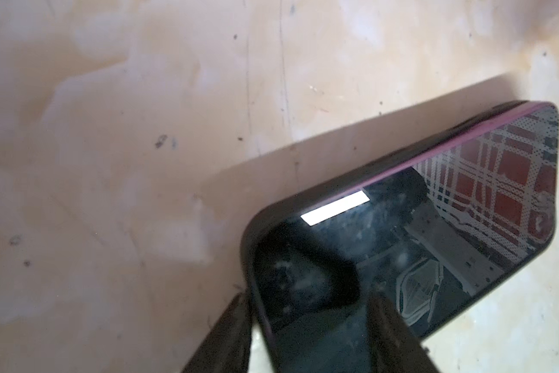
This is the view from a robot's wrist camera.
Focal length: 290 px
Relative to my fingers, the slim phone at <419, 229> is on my right.
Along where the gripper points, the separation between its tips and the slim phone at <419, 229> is 2.4 cm.
